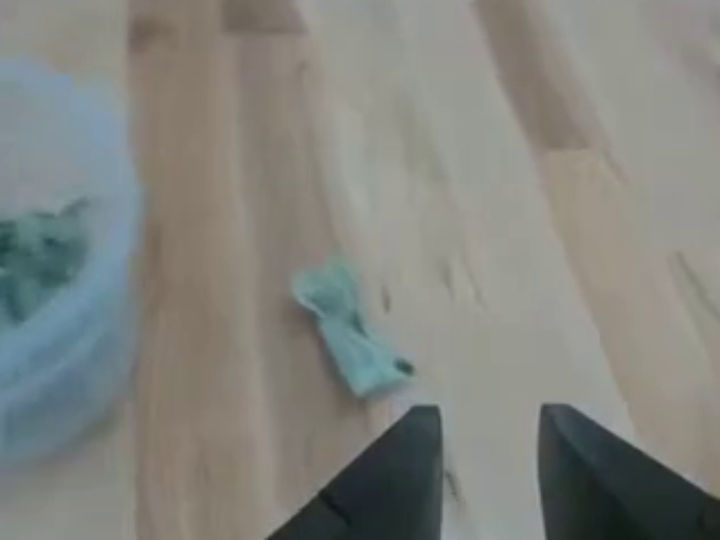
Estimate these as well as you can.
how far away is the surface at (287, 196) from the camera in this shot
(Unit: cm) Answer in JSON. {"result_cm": 31.3}
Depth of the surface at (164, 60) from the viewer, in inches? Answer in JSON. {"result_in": 13.9}
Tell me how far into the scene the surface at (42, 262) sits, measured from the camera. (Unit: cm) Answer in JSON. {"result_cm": 21.5}
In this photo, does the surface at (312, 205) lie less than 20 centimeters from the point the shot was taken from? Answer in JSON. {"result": false}
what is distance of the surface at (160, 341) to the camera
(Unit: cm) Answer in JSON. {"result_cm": 27.0}
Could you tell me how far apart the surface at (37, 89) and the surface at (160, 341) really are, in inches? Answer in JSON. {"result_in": 3.7}
